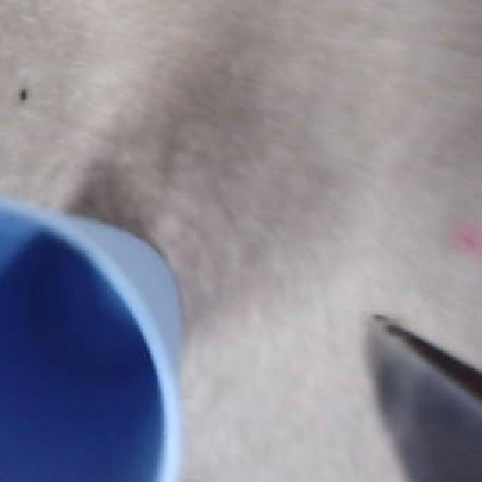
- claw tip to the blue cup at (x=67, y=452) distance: 7 cm.
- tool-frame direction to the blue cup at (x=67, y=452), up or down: Down.
